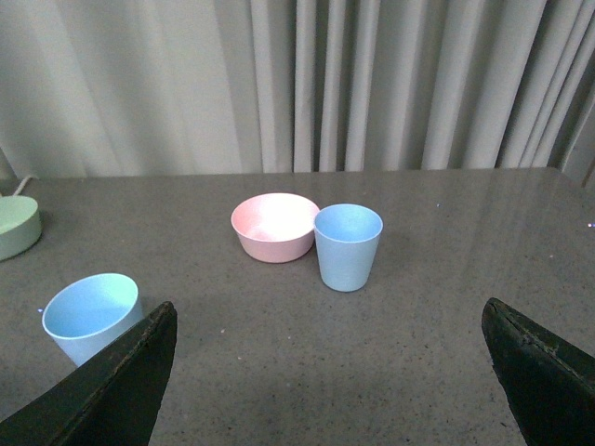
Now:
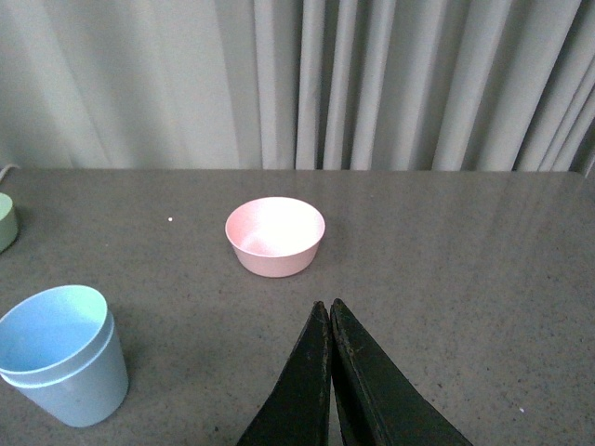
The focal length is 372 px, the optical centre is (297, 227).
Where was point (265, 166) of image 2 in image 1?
[265, 170]
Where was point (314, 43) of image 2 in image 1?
[307, 55]
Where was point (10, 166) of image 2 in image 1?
[29, 177]
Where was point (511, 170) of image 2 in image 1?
[494, 167]
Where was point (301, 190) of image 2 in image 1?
[300, 189]
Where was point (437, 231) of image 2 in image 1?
[425, 221]
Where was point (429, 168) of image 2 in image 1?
[418, 168]
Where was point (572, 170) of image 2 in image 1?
[549, 165]
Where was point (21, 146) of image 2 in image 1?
[40, 157]
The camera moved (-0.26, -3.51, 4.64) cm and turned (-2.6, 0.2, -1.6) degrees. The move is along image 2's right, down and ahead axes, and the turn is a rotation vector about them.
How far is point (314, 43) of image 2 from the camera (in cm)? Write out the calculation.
Match in image 1: (307, 55)
Lens distortion: small
With the camera's turn undone = (307, 55) rotated by (2.6, -0.2, 1.6) degrees = (311, 34)
Shift in y = 34 - 43 = -9 px, too small to triangulate
Estimated depth ≈ 51.9 cm
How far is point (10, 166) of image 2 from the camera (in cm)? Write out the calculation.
Match in image 1: (29, 177)
Lens distortion: small
With the camera's turn undone = (29, 177) rotated by (2.6, -0.2, 1.6) degrees = (27, 152)
Shift in x = 27 - 10 = 17 px
Pixels from centre = 27 - 297 = -270 px
Depth = (focal length * move right - pixels from centre * move ahead) / shift = (372 * (-0.26) - (-270) * 4.64) / 17 = (-96.72 - (-1252.8)) / 17 = 1156.08 / 17 = 68.0 cm
